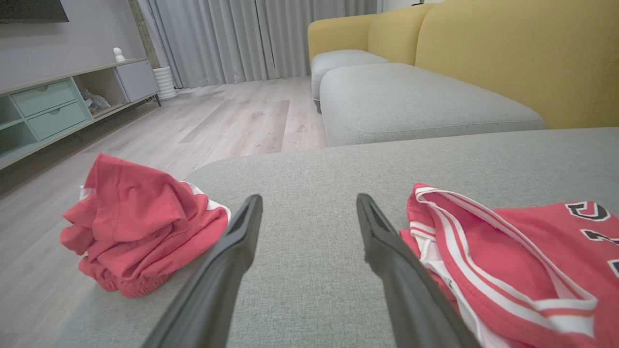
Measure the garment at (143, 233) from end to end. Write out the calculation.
Real span ≈ 11.7 cm
Edge pixels: (80, 196), (189, 261)
Span in the image = sqrt((189 - 80)^2 + (261 - 196)^2) = 127 px
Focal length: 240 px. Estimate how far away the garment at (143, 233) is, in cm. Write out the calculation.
Depth = focal length * real span / span in the image = 240 * 11.7 / 127 = 22.1 cm
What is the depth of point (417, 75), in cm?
103.2
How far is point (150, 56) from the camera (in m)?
2.72
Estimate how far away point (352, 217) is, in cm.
27.8
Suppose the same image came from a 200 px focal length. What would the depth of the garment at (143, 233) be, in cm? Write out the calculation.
Depth = focal length * real span / span in the image = 200 * 11.7 / 127 = 18.4 cm
